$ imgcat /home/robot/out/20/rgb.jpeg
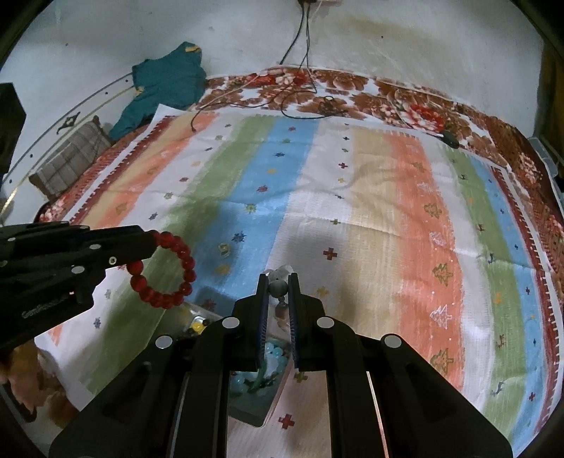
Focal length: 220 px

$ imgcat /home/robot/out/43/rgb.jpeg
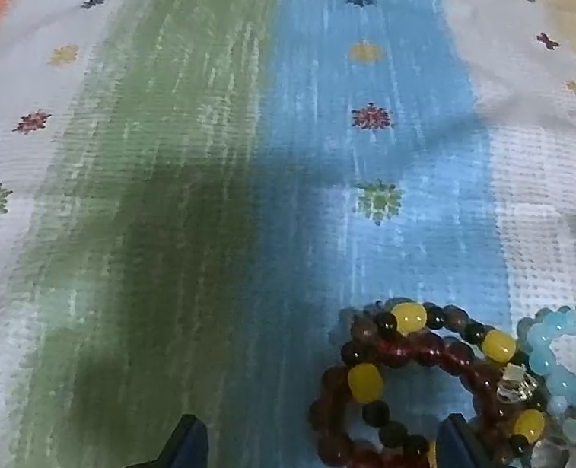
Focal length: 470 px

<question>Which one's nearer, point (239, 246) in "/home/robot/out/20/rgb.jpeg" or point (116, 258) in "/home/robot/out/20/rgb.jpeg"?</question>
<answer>Point (116, 258) in "/home/robot/out/20/rgb.jpeg".</answer>
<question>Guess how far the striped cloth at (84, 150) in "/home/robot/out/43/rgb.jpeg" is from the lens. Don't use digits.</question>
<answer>Twenty-two centimetres.</answer>
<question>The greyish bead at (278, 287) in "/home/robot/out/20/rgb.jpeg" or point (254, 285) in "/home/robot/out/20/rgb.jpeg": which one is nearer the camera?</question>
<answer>The greyish bead at (278, 287) in "/home/robot/out/20/rgb.jpeg".</answer>
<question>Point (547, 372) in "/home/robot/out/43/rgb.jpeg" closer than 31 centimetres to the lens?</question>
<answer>Yes.</answer>
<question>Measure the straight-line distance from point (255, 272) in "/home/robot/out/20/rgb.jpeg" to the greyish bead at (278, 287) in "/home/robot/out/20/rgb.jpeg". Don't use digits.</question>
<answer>Eighteen centimetres.</answer>
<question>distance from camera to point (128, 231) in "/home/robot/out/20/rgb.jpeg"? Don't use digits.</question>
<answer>Thirteen centimetres.</answer>
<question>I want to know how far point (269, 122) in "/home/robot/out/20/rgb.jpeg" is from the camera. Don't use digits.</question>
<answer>Fifty-eight centimetres.</answer>
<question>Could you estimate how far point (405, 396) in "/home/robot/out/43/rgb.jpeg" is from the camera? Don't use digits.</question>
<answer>Seventeen centimetres.</answer>
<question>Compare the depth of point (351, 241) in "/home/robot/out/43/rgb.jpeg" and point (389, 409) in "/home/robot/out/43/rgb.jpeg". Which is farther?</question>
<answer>Point (351, 241) in "/home/robot/out/43/rgb.jpeg".</answer>
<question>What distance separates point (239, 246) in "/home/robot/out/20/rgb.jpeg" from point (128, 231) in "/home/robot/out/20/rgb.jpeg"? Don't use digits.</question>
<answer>Twenty-one centimetres.</answer>
